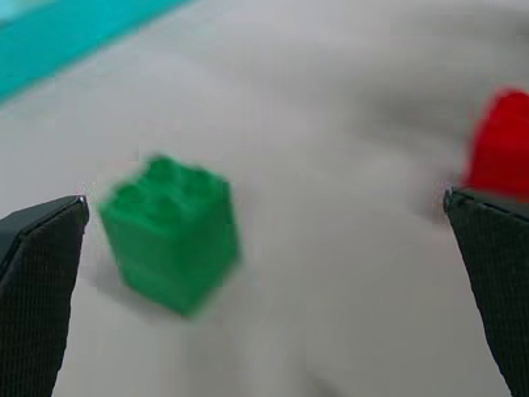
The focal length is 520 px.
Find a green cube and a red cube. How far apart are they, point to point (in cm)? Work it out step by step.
Green cube: at (168, 220), depth ≈ 14.6 cm
Red cube: at (527, 156), depth ≈ 15.2 cm
Difference across the image ≈ 10.7 cm
Depth difference = 15.2 − 14.6 = 0.6 cm
Total distance = √(difference across the image² + depth difference²) = √(10.7² + 0.6²) = 10.7 cm
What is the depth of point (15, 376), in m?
0.068
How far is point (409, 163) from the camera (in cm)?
20.6
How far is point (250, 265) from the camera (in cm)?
17.7
